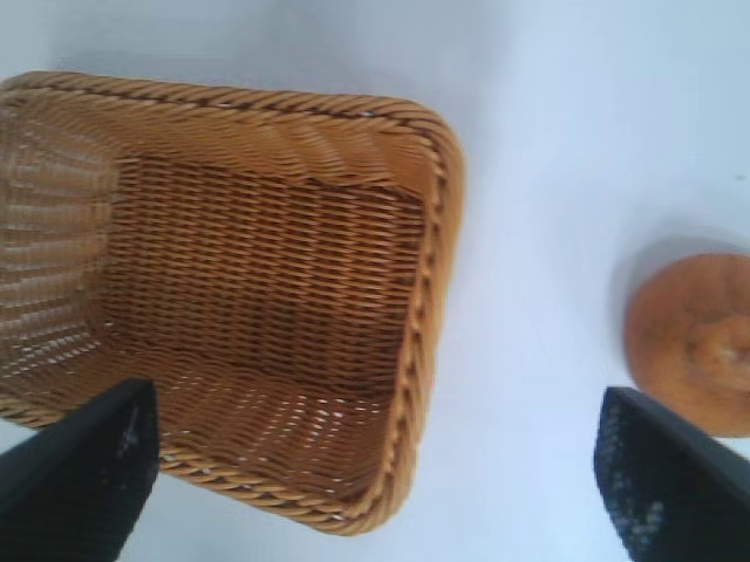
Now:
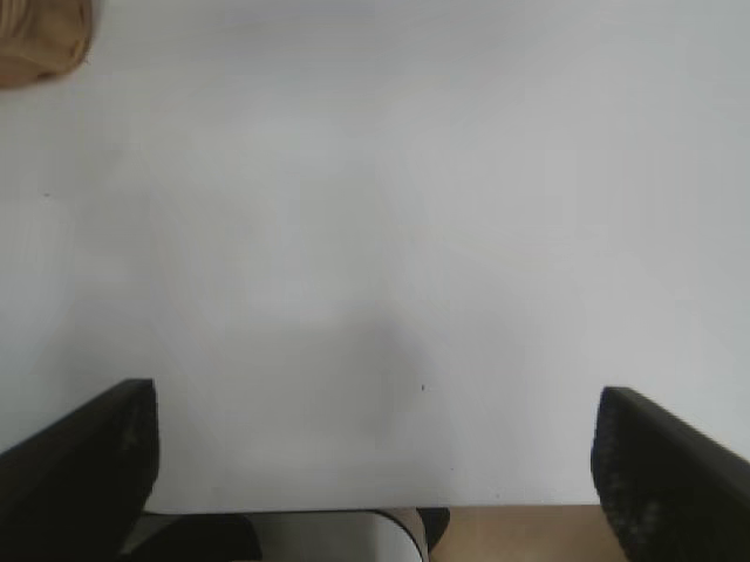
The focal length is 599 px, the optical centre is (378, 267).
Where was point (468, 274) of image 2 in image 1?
out of view
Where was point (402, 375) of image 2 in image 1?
out of view
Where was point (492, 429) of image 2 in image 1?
out of view
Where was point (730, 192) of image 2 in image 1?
out of view
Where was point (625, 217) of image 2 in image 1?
out of view
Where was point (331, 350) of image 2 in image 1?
out of view
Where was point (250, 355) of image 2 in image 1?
out of view
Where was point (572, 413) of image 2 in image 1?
out of view
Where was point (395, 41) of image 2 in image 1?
out of view
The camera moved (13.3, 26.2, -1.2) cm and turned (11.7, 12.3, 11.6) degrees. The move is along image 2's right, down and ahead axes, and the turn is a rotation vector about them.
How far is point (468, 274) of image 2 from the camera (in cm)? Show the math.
In image 1: out of view, so can't triangulate
Estimated depth ≈ 28.4 cm
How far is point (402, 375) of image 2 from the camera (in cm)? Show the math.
In image 1: out of view, so can't triangulate
Estimated depth ≈ 28.0 cm
